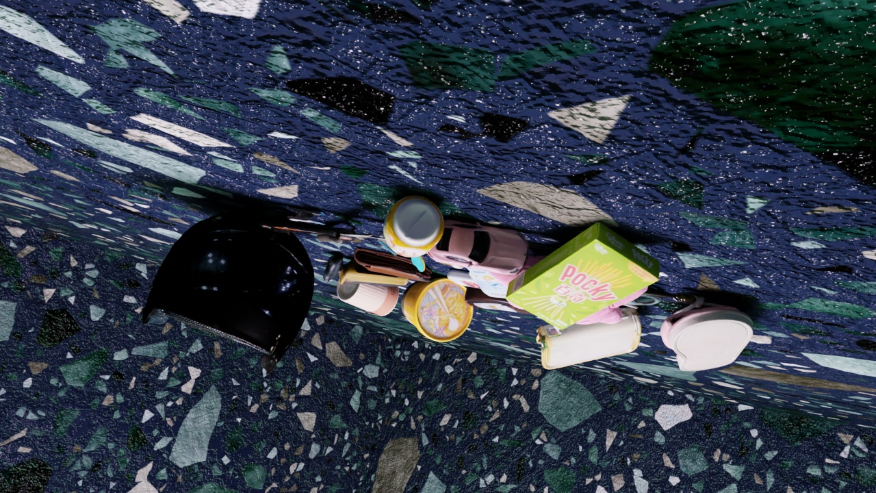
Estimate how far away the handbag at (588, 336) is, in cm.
101.1
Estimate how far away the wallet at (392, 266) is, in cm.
111.1
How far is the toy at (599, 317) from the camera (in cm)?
77.6
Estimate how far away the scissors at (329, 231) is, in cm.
87.5
